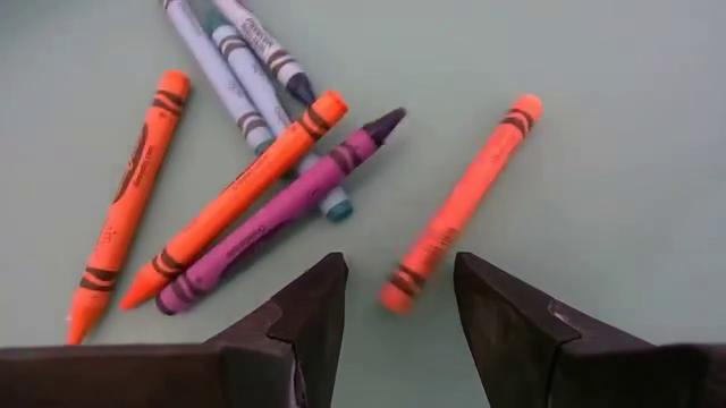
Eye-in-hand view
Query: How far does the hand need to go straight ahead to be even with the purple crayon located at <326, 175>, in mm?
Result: roughly 7 mm
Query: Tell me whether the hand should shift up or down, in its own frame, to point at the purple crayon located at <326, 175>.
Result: up
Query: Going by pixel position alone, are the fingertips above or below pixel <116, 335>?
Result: above
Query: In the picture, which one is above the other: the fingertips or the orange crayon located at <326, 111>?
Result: the orange crayon located at <326, 111>
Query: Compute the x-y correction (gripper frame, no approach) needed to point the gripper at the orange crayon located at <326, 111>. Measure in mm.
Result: left: 22 mm; up: 45 mm
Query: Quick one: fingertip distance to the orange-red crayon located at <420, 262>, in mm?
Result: roughly 7 mm
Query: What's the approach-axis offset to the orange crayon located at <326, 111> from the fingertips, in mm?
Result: roughly 16 mm
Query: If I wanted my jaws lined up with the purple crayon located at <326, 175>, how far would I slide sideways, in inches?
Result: left: 0.9 in
